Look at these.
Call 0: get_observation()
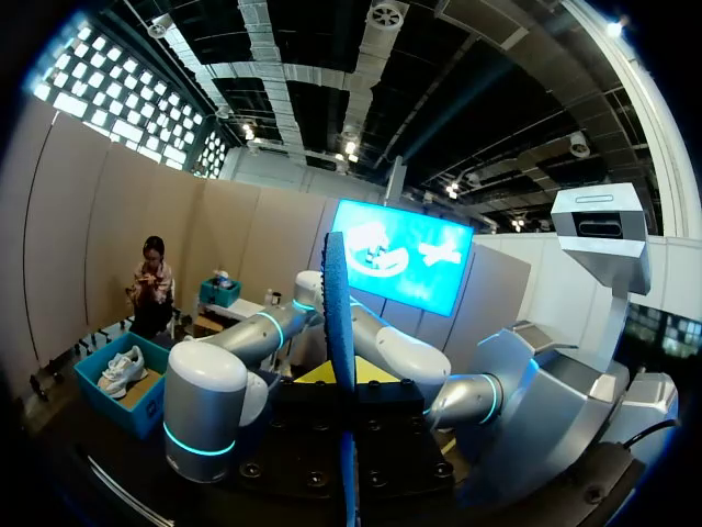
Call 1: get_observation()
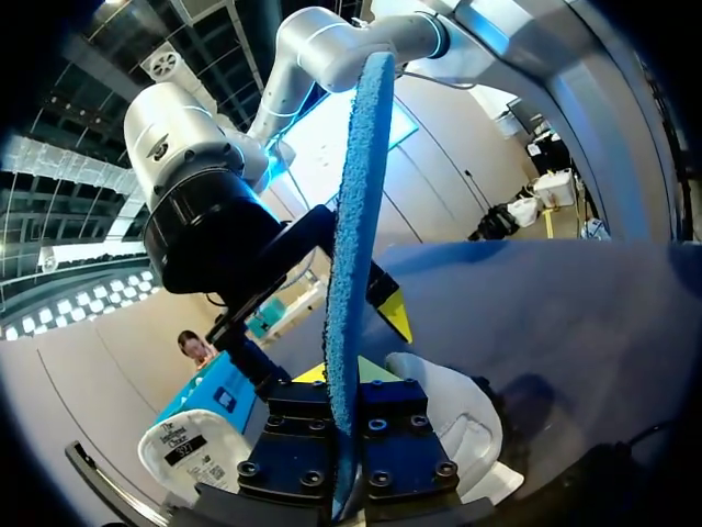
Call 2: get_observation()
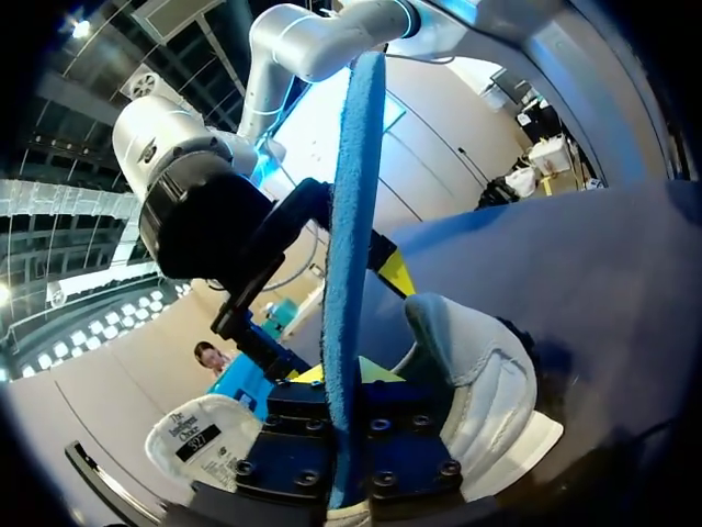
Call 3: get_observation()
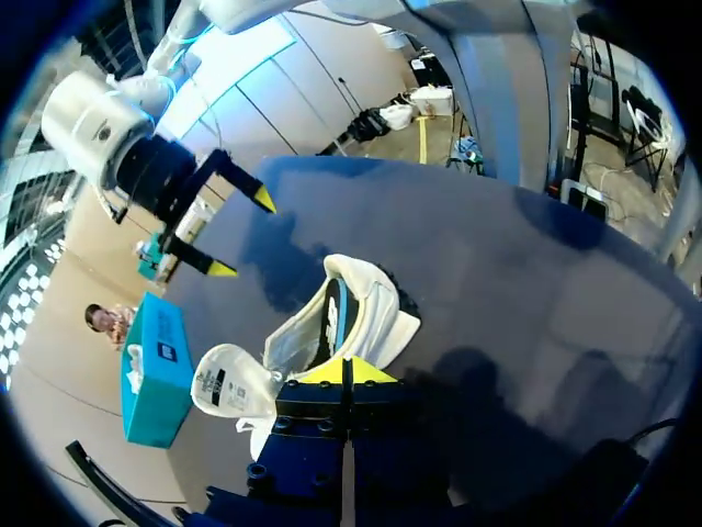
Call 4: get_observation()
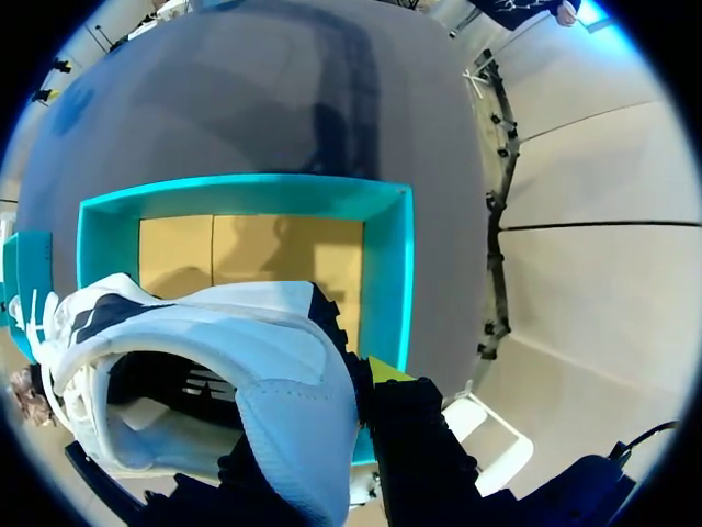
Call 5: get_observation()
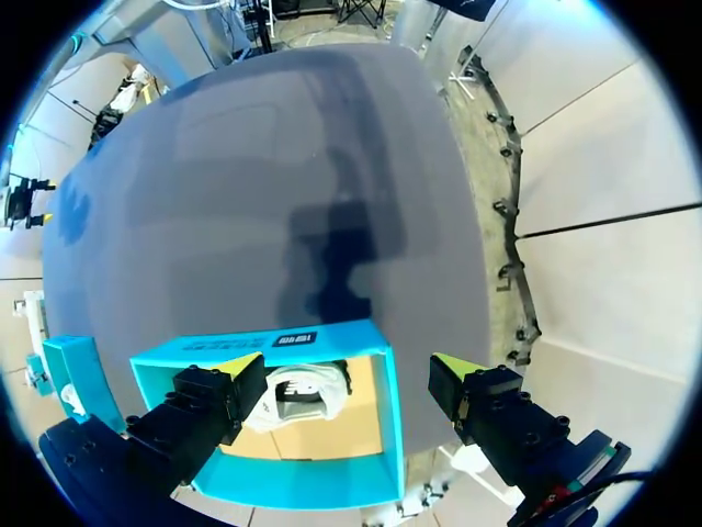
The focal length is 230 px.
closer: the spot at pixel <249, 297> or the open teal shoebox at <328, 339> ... the open teal shoebox at <328, 339>
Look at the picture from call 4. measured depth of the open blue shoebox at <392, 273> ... 0.7 feet
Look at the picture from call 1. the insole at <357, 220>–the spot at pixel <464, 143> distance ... 8.6 feet
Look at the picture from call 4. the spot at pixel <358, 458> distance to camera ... 0.7 feet
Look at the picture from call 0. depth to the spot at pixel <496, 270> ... 7.0 feet
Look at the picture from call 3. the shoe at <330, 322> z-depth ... 0.7 feet
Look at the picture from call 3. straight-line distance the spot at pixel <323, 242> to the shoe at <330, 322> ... 0.7 feet
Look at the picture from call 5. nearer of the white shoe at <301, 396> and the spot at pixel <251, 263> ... the white shoe at <301, 396>
